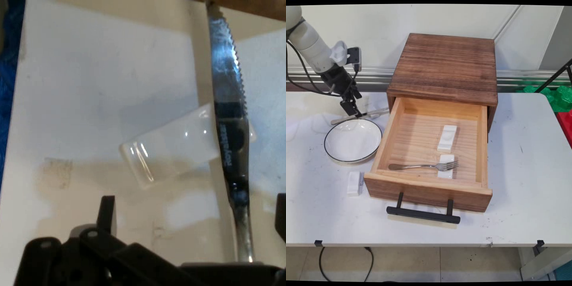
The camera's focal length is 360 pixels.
The spot at pixel (x=284, y=181) lies at a distance from the knife at pixel (x=232, y=137) of about 4 centimeters.
The range from the camera to the knife at pixel (x=232, y=137) is 21 centimeters.
The spot at pixel (x=98, y=154) lies at a distance from the spot at pixel (x=162, y=173) of about 4 centimeters.
The depth of the spot at pixel (x=98, y=154) is 23 centimeters.
The direct distance between the spot at pixel (x=269, y=236) and the spot at pixel (x=61, y=25) works out to 19 centimeters.
The spot at pixel (x=269, y=236) lies at roughly 22 centimeters from the camera.
